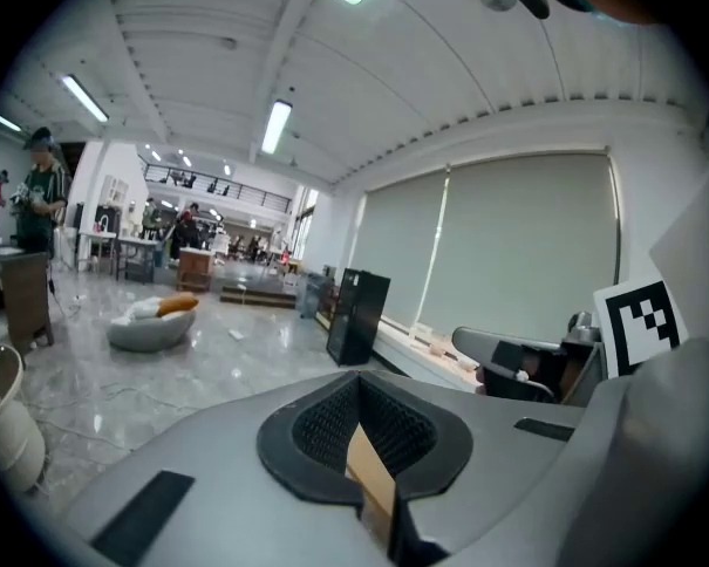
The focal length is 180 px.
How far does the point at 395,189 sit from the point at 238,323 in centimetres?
304.3

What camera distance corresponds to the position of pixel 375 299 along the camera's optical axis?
1.850 metres

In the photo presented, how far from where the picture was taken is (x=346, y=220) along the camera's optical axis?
332.0cm

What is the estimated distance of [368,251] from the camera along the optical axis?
2.930 m

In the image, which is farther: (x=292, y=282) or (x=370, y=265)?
(x=292, y=282)

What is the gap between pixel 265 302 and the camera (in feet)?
10.560

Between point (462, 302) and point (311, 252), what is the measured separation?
3.944 metres

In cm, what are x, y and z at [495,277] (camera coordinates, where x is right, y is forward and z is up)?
(125.0, 133.7, 6.0)

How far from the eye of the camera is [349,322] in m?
1.767

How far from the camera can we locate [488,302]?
53.65 inches

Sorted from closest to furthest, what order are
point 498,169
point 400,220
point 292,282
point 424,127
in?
point 498,169 → point 424,127 → point 400,220 → point 292,282

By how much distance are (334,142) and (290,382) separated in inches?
124.30

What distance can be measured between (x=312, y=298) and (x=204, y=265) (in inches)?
84.95

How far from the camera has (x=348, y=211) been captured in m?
3.308

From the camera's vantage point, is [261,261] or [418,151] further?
[261,261]

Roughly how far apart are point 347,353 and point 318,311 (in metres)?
1.489

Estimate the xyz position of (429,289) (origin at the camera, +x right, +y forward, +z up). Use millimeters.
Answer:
(841, 1899, -72)

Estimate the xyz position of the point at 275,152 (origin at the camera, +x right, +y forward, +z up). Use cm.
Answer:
(-144.6, 268.5, 241.5)

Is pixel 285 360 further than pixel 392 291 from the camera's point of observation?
No

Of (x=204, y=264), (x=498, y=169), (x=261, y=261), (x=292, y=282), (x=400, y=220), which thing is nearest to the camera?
(x=498, y=169)

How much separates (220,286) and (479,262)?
4.225m

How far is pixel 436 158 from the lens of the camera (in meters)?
1.803

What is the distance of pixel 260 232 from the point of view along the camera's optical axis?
5811mm
